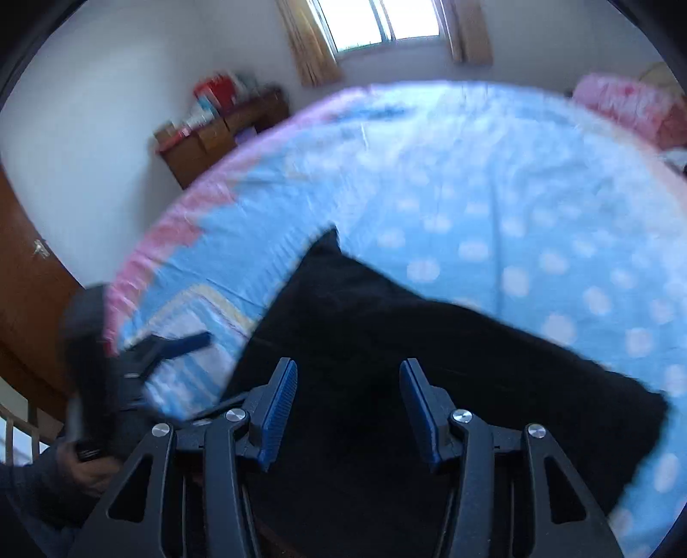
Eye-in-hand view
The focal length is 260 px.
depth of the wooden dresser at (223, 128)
I'd estimate 1559mm.
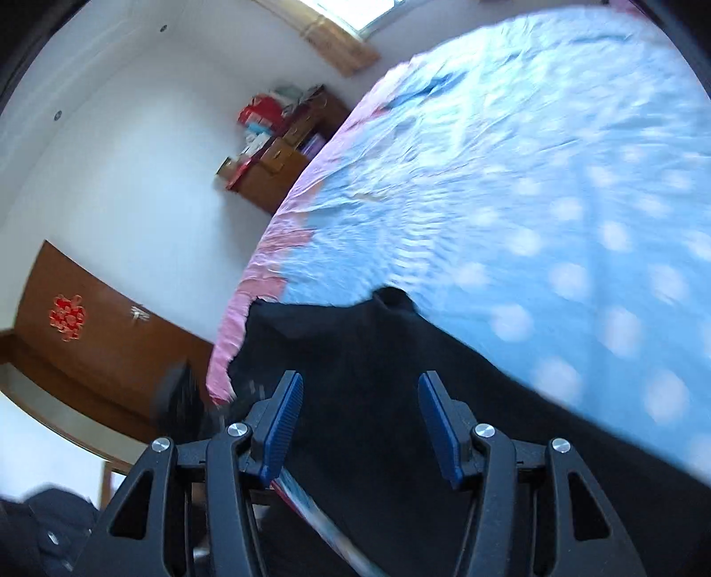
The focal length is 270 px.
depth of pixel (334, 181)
I'd estimate 570mm.
